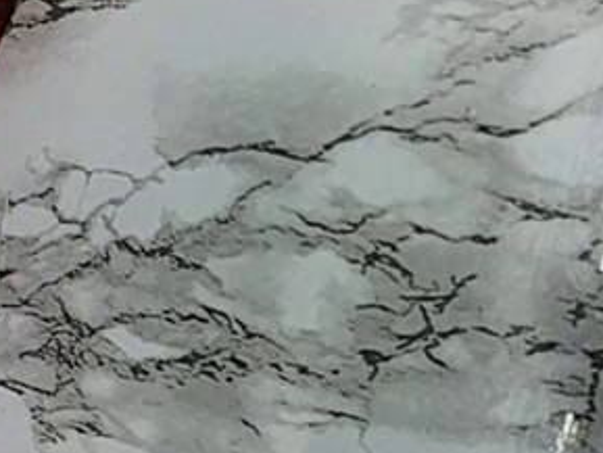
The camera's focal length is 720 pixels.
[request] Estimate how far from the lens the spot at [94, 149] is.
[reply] Approx. 16.8 centimeters
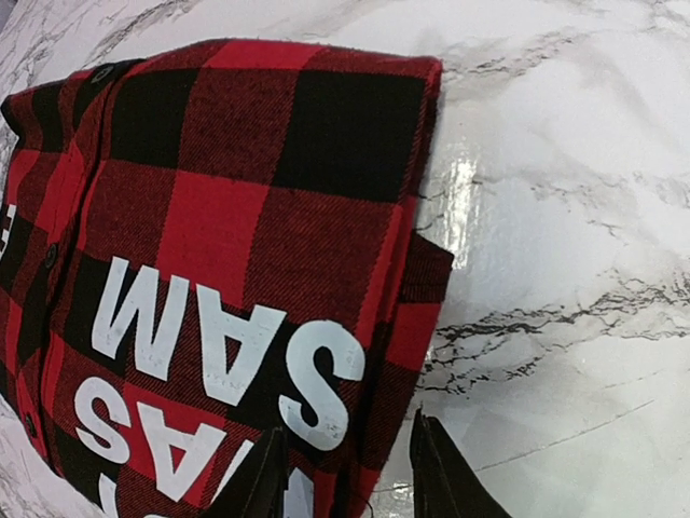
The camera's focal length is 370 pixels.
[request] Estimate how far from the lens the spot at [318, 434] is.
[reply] Approx. 10.2 centimeters
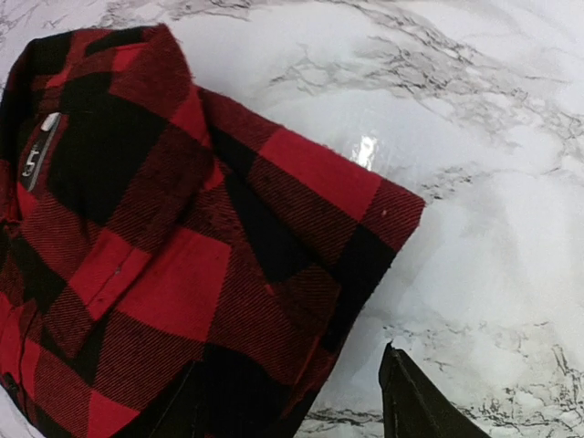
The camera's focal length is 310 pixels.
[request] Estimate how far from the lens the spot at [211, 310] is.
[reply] Approx. 10.3 centimeters
